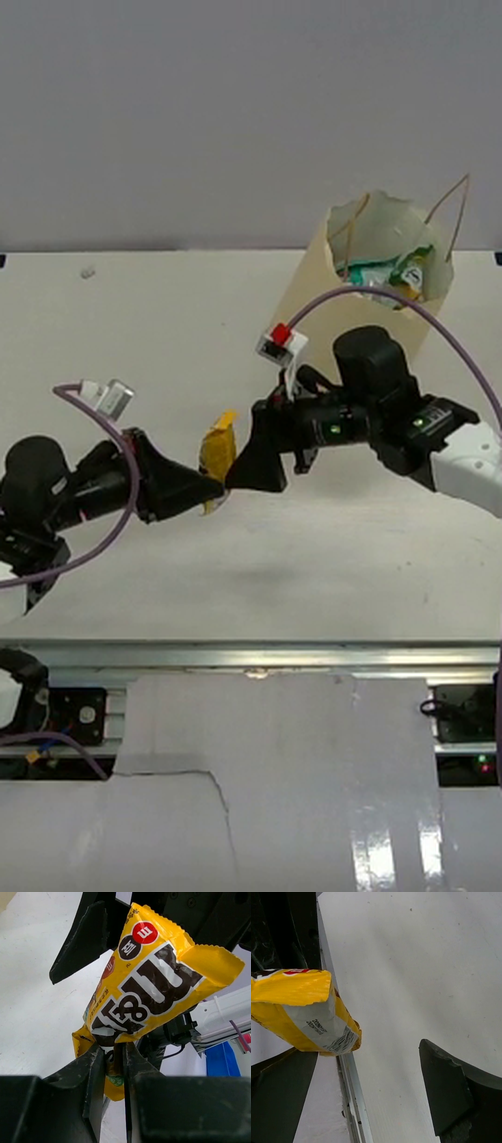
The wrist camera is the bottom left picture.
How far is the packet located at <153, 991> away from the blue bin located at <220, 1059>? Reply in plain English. roughly 899 millimetres
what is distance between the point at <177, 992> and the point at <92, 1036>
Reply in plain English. Approximately 59 millimetres.
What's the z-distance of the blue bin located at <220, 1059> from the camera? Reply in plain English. Roughly 886 millimetres from the viewpoint.
